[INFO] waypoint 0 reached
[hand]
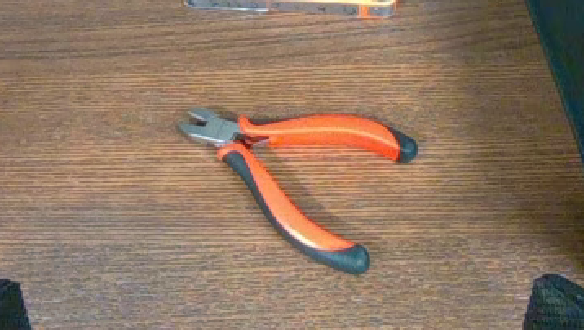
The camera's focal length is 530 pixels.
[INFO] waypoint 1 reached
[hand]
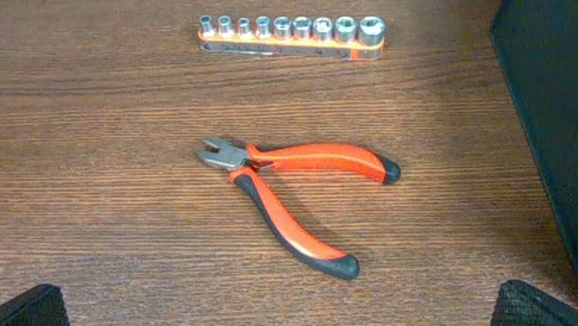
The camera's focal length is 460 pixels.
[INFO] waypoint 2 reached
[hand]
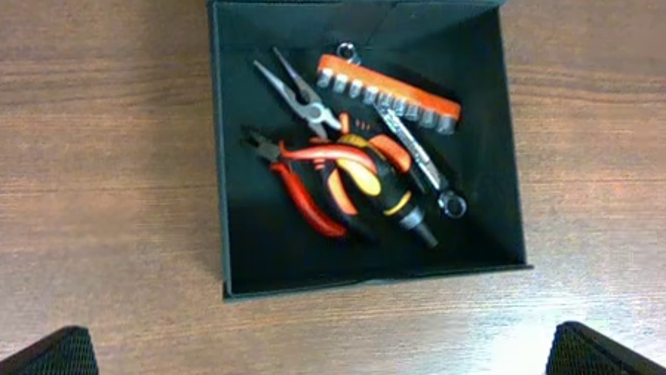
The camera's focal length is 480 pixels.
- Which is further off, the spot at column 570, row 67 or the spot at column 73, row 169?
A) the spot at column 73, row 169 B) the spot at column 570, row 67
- B)
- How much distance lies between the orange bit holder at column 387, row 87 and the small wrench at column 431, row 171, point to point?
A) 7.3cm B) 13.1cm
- A)
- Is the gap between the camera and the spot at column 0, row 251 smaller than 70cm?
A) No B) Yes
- B)
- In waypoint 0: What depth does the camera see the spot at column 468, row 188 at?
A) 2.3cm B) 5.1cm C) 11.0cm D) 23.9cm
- D)
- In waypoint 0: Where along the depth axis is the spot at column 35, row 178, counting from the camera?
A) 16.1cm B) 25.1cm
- B)
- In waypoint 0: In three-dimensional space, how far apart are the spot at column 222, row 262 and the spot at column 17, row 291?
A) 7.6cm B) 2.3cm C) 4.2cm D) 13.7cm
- D)
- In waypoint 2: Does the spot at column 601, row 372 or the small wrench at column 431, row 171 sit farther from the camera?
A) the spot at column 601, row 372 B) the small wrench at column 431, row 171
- B)
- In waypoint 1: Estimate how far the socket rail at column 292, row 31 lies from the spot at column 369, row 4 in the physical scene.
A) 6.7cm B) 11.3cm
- A)
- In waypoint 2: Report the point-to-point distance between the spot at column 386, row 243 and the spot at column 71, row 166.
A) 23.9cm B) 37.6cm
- A)
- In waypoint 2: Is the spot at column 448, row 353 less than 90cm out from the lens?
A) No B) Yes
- B)
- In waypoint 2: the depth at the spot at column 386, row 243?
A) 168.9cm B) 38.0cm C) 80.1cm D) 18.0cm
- B)
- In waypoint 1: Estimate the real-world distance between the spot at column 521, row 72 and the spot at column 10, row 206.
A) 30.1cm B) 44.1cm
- A)
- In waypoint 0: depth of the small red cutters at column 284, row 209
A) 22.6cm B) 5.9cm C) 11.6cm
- A)
